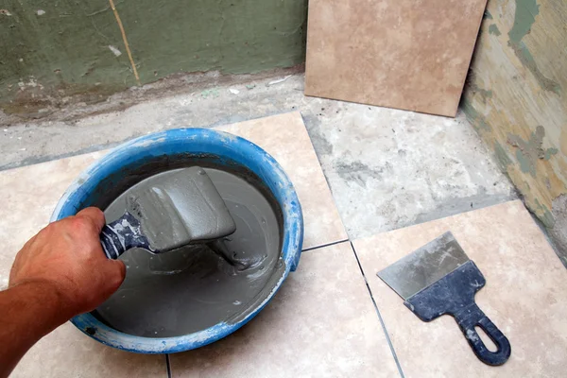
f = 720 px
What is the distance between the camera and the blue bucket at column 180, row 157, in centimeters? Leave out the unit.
101.0
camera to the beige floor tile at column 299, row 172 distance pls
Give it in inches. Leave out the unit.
44.4
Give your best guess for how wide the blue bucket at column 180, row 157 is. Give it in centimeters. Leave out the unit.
32.8
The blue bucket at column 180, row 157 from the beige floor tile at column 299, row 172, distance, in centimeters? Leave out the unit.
20.6
